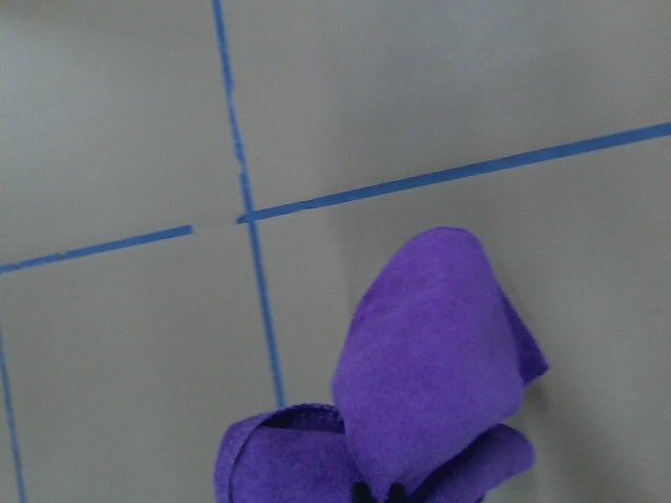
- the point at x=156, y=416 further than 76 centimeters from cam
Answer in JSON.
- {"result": false}
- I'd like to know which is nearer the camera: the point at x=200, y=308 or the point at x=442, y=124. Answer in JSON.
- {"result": "point at x=442, y=124"}
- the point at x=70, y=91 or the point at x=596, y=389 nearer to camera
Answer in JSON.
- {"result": "point at x=596, y=389"}
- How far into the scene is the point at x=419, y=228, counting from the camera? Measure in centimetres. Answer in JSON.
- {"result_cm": 43.4}
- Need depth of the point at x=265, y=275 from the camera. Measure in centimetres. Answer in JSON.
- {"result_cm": 48.8}
